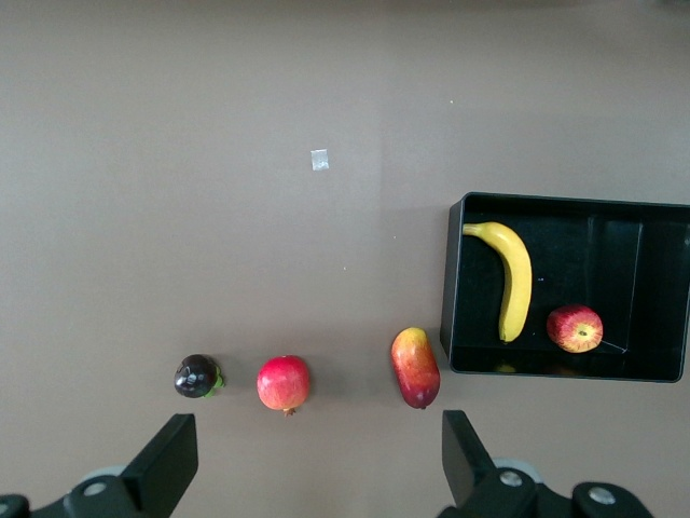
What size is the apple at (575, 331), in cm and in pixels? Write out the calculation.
Real size ≈ 7.0 cm
Endpoints: (575, 304), (575, 353)
Apparent size = 353 - 304 = 49 px
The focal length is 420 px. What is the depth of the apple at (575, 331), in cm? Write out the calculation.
Depth = focal length * real size / apparent size = 420 * 7.0 / 49 = 60.0 cm
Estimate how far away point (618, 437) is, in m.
0.674
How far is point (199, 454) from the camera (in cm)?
66.8
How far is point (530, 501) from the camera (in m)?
0.096
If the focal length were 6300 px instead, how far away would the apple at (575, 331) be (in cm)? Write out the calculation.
Depth = focal length * real size / apparent size = 6300 * 7.0 / 49 = 900.0 cm
